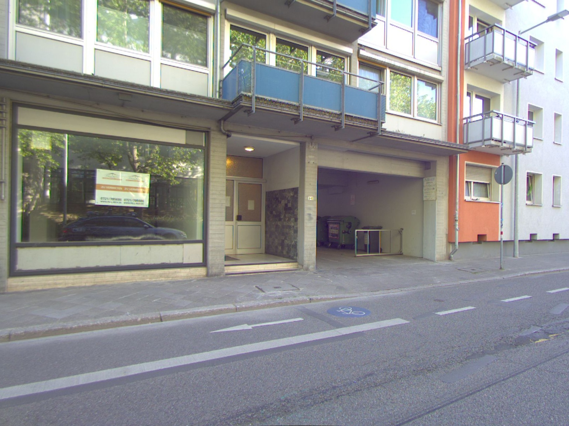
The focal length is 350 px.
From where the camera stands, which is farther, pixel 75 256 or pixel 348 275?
pixel 348 275

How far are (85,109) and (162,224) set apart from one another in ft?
23.3

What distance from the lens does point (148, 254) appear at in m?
7.79

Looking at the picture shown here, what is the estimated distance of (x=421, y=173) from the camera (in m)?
12.3

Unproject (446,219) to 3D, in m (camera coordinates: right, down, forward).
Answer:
(5.72, 0.22, 12.10)

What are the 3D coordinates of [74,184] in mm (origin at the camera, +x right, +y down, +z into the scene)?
(-11105, -1454, 19194)

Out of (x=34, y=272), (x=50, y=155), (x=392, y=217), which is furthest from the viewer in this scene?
(x=392, y=217)

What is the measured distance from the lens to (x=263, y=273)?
848cm

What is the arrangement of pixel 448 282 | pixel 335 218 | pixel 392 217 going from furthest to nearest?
pixel 335 218, pixel 392 217, pixel 448 282

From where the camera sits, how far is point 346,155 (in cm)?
1081

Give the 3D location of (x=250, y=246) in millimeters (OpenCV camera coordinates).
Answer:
(-1078, 1044, 11435)

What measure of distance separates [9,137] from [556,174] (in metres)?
19.6

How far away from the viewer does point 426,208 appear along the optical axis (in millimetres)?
12103

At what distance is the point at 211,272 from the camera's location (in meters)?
8.29

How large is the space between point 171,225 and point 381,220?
26.8 ft

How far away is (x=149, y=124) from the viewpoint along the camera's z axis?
7786mm

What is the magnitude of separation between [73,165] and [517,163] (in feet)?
61.1

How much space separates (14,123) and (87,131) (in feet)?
3.77

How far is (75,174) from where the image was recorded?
17.4 m

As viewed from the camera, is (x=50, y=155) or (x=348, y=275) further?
(x=50, y=155)

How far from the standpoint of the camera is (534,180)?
48.6 ft

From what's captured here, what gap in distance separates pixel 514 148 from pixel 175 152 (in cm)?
1165
